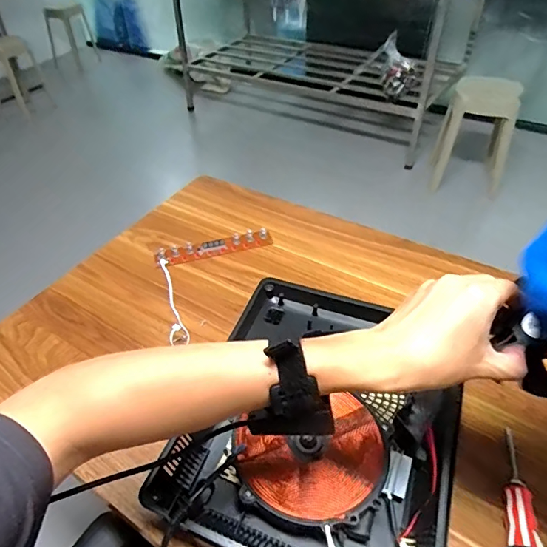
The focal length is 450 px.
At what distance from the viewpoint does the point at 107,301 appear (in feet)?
2.304

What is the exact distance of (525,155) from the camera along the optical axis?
228.9cm

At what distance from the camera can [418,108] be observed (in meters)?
2.227

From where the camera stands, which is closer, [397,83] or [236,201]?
[236,201]

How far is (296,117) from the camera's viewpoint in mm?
2824

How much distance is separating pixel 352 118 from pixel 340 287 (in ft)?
7.016

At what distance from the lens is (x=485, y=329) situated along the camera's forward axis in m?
0.343

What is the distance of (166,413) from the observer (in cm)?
30.7

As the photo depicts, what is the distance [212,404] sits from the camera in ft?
1.039

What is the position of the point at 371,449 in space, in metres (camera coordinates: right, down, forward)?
(0.098, 0.180, 0.467)

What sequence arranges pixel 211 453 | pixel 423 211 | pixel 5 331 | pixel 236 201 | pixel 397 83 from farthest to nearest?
1. pixel 423 211
2. pixel 397 83
3. pixel 236 201
4. pixel 5 331
5. pixel 211 453

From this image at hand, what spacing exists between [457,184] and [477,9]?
2.850ft

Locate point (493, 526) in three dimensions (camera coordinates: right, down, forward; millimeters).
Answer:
(215, 251, 463)

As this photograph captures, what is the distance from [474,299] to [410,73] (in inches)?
87.78

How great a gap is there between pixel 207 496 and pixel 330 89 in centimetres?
240.1

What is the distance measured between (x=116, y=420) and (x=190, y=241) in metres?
0.540

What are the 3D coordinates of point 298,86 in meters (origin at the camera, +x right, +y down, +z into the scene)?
(0.134, -1.087, 2.640)

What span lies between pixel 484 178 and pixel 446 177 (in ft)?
0.590

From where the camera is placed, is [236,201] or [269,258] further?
[236,201]

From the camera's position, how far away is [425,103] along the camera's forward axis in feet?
7.323

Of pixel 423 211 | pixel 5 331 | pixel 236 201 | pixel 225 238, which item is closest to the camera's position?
pixel 5 331

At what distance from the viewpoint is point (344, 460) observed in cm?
46.0

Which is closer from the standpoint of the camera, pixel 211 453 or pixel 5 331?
pixel 211 453
